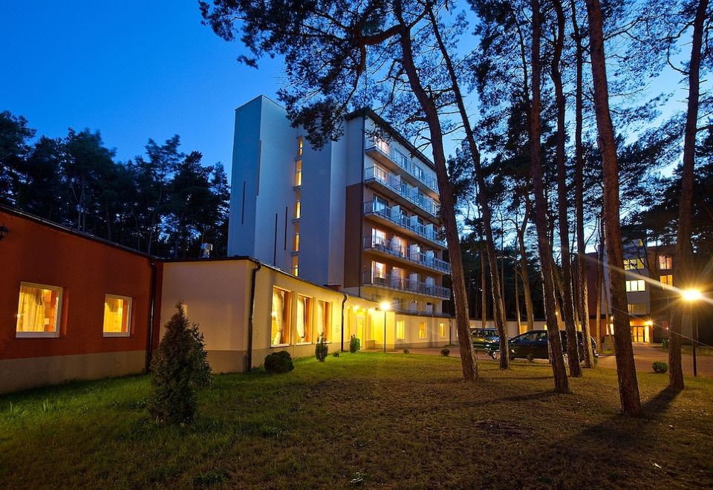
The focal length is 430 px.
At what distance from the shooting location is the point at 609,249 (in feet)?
24.5

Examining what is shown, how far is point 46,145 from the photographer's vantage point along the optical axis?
92.5ft

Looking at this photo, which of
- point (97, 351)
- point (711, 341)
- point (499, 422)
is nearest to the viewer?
point (499, 422)

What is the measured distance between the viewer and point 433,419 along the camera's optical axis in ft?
21.7

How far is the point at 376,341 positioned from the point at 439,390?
18769mm

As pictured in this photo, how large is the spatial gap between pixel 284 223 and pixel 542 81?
20.2 metres

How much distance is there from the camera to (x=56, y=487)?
3.79 metres

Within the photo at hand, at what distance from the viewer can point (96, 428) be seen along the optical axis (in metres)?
5.63

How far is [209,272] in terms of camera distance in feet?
39.6

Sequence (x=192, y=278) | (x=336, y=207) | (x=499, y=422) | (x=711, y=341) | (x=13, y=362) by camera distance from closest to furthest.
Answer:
1. (x=499, y=422)
2. (x=13, y=362)
3. (x=192, y=278)
4. (x=336, y=207)
5. (x=711, y=341)

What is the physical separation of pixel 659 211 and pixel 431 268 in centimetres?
2108

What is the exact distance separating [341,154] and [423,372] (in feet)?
68.8

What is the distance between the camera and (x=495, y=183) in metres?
20.2

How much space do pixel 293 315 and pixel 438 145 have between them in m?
7.86

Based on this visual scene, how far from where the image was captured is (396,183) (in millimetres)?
34219

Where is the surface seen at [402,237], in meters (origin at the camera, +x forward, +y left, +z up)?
(36.09, -3.86, 0.59)

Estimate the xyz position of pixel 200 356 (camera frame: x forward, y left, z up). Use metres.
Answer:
(5.80, 2.09, -1.49)

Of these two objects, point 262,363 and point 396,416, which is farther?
point 262,363

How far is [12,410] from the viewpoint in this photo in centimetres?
636

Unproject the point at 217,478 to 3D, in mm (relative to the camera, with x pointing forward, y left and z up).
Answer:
(3986, 1279, -2145)

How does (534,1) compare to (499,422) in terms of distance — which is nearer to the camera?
(499,422)

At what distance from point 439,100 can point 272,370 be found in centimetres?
1003

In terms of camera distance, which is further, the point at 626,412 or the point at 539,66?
the point at 539,66
